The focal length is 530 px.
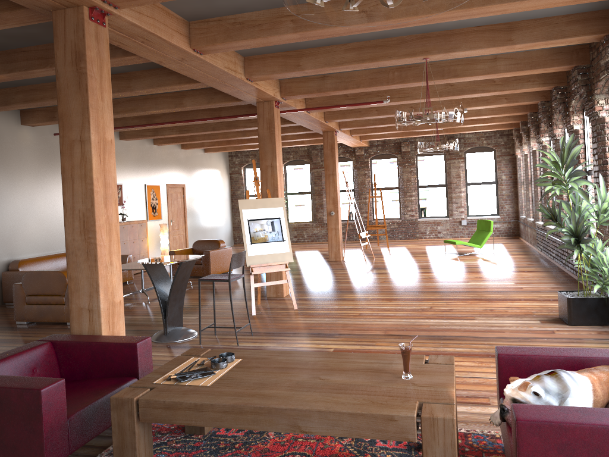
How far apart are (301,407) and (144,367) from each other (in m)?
1.68

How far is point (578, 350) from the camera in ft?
9.80

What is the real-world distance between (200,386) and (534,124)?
10.4 m

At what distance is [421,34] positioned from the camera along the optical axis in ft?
20.2

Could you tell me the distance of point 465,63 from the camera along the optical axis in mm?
7430

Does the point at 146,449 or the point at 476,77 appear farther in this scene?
the point at 476,77

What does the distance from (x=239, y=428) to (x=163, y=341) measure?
3595mm

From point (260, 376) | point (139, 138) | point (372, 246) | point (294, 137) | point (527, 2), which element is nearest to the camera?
point (260, 376)

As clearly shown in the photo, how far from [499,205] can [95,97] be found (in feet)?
46.9

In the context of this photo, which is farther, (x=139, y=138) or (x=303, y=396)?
(x=139, y=138)

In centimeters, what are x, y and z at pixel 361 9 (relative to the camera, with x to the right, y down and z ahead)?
(26, -90, 243)

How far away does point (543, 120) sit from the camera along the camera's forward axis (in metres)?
9.98

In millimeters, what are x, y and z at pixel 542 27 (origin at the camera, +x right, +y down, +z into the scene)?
(2620, -1951, 5809)

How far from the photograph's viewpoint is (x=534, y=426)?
2.13 meters

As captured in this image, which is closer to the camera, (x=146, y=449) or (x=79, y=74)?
(x=146, y=449)

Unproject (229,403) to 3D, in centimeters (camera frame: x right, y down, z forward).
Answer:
(-37, 98, 259)

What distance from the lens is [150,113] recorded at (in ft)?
29.6

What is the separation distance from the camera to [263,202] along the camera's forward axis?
24.7 ft

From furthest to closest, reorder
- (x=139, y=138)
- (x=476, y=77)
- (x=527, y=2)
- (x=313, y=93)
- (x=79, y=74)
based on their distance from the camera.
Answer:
(x=139, y=138), (x=313, y=93), (x=476, y=77), (x=527, y=2), (x=79, y=74)

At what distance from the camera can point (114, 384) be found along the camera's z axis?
3507 millimetres

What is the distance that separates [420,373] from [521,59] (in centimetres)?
574

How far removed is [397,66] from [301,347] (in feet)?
14.3

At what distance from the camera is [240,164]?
18.3 m
